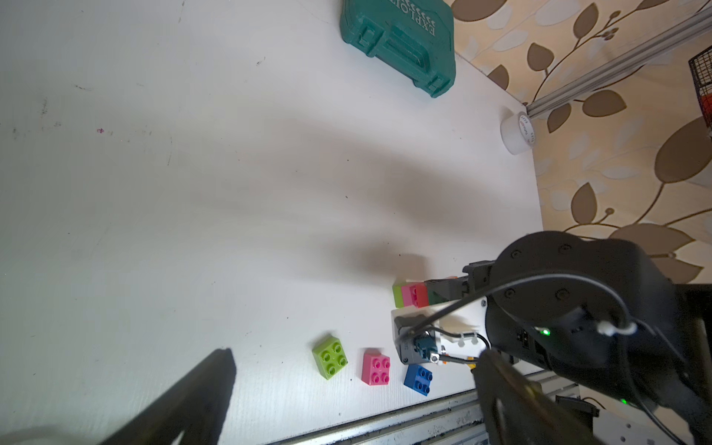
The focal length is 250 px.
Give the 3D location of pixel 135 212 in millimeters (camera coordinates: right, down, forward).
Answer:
(-213, -8, 241)

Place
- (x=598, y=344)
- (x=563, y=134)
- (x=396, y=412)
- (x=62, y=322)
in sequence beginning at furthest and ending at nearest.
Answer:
1. (x=563, y=134)
2. (x=396, y=412)
3. (x=62, y=322)
4. (x=598, y=344)

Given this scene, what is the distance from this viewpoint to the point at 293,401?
0.932 feet

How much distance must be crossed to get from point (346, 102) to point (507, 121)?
0.493m

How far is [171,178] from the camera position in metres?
0.262

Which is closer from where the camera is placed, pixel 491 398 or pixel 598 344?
pixel 491 398

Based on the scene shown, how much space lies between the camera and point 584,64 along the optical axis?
66.4 centimetres

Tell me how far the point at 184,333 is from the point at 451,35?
0.648 meters

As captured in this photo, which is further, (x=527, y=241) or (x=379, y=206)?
(x=379, y=206)

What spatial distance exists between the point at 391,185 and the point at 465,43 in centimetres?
47.1

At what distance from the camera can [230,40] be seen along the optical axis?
1.053ft

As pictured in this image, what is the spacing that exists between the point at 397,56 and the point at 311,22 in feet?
0.508

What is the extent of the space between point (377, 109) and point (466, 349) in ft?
1.209

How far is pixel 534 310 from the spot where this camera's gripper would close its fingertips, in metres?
0.128

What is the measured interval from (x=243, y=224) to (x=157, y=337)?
5.01 inches

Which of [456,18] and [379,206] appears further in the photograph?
[456,18]

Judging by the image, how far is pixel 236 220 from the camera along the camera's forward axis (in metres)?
0.287

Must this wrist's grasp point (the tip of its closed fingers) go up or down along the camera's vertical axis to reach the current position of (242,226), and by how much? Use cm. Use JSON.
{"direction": "up", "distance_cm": 4.5}

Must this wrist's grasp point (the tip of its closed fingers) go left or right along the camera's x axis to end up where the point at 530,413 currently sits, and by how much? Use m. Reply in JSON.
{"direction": "right", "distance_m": 0.047}

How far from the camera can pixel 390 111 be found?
0.454 m

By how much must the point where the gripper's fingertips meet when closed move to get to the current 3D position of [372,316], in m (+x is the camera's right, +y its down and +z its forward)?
(0.027, 0.077, 0.262)

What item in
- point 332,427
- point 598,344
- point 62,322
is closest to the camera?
point 598,344

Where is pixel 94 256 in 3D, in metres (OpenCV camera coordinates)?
(-0.232, 0.029, 0.221)

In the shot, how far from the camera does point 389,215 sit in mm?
409

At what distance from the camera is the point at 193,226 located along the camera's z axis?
0.865 feet

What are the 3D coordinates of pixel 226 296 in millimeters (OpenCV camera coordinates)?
(-138, 75, 268)

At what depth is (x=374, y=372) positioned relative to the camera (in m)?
0.324
